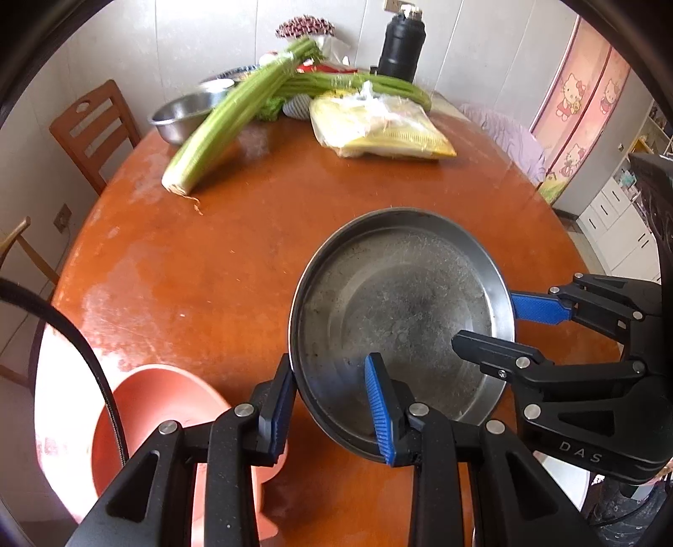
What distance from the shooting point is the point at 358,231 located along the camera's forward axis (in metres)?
0.132

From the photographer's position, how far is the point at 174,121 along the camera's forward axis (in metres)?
0.260

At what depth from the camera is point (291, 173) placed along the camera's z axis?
0.297m

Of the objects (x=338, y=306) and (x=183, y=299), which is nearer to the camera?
(x=338, y=306)

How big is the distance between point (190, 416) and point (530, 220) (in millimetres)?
518

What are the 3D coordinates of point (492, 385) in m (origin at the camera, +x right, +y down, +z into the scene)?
(0.098, 0.057, 0.131)

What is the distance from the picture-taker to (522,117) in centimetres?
91.3

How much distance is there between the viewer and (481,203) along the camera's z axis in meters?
0.323

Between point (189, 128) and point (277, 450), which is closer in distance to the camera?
point (277, 450)

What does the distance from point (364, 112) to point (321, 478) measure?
0.415 meters

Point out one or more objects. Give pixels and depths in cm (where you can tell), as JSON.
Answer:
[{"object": "black flask", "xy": [399, 46]}, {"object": "round orange-brown table", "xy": [261, 235], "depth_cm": 24.1}, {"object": "steel bowl", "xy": [181, 116]}, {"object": "red bowl", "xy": [167, 404], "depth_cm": 14.0}, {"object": "steel plate", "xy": [399, 310], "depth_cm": 14.2}, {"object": "wooden chair", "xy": [92, 129]}]

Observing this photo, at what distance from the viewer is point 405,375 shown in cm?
13.6

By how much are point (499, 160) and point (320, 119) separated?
0.415m

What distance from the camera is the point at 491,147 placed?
47.2 centimetres

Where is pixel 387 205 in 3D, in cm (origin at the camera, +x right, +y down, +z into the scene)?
(6.2, -10.2, 28.5)

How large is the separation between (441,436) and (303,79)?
0.505 metres

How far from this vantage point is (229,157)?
30.9 centimetres

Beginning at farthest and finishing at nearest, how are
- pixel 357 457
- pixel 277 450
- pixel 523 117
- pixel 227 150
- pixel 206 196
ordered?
1. pixel 523 117
2. pixel 227 150
3. pixel 206 196
4. pixel 357 457
5. pixel 277 450
